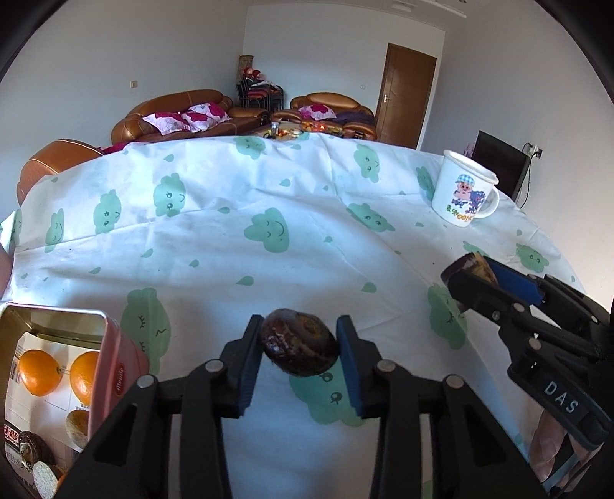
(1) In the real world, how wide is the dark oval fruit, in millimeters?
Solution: 36 millimetres
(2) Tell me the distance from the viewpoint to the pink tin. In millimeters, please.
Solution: 79 millimetres
